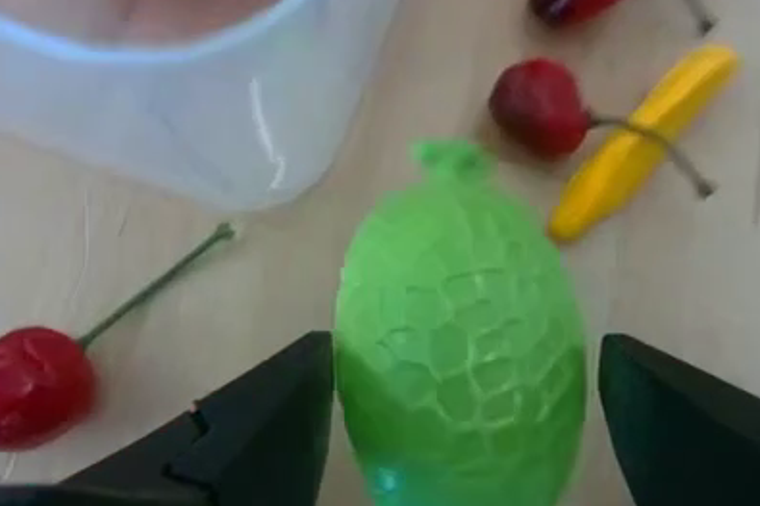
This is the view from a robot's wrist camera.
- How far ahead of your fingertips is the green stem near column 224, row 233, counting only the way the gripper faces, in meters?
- About 0.041 m
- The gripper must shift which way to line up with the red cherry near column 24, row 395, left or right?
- Left
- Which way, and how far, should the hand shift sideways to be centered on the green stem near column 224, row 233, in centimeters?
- Left by 5.4 cm
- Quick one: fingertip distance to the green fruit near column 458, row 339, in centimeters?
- About 1.7 cm
